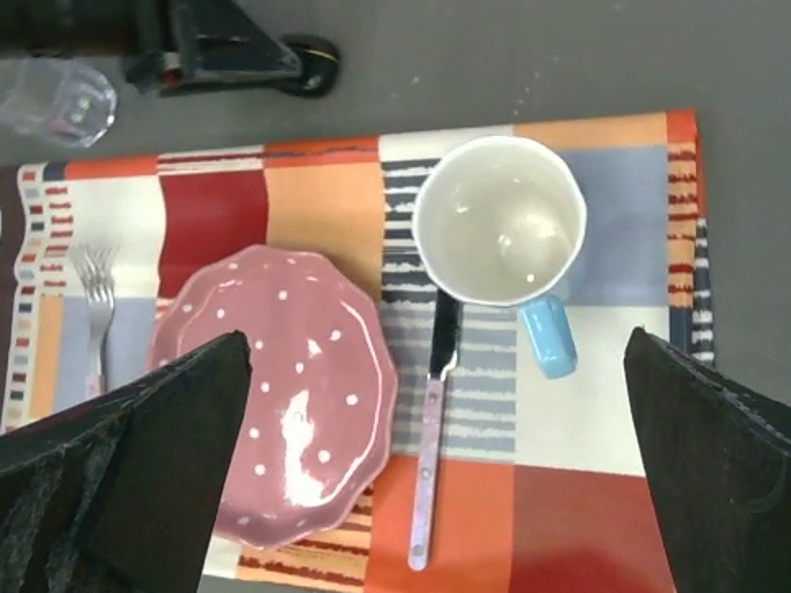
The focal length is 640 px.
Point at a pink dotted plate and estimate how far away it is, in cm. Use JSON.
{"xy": [313, 446], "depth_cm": 41.9}
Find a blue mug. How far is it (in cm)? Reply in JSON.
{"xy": [498, 225], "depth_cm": 38.7}
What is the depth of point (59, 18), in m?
0.35
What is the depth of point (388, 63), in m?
0.46
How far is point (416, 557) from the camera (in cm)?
39.1
